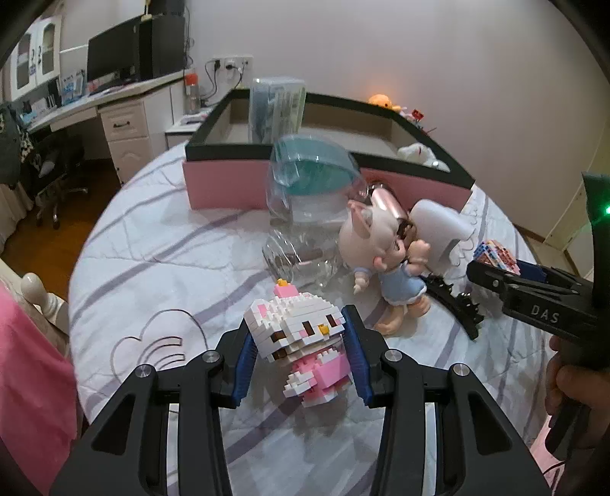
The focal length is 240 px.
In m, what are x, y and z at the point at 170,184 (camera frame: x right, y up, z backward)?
(-0.128, 0.067, -0.203)

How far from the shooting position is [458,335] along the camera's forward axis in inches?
5.26

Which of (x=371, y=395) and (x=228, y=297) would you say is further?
(x=228, y=297)

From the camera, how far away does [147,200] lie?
0.181 meters

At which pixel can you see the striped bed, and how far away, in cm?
(160, 267), 13.9 cm

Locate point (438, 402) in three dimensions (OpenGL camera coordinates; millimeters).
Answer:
(50, -55, -60)

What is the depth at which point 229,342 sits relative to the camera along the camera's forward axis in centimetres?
8.5

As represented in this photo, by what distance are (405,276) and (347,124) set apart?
32.2 centimetres

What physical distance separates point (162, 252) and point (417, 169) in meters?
0.216

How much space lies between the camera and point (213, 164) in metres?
0.159

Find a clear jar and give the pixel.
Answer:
(301, 260)

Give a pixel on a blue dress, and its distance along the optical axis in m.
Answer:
[402, 284], 0.127 m

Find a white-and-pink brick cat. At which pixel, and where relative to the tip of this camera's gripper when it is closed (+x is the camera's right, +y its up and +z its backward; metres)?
(301,343), offset (0.001, -0.001, 0.045)

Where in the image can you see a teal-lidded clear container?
(313, 183)

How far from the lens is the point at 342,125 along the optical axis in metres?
0.352

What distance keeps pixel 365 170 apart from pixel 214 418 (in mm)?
185

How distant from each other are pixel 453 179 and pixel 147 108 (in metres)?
1.153

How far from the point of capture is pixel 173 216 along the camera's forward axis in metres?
0.172

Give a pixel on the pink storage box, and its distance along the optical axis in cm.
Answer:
(225,187), 17.5 cm

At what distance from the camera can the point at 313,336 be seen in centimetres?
8.9

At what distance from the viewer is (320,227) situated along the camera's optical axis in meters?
0.166

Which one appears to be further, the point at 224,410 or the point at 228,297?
the point at 228,297

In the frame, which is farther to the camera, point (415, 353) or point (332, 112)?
point (332, 112)
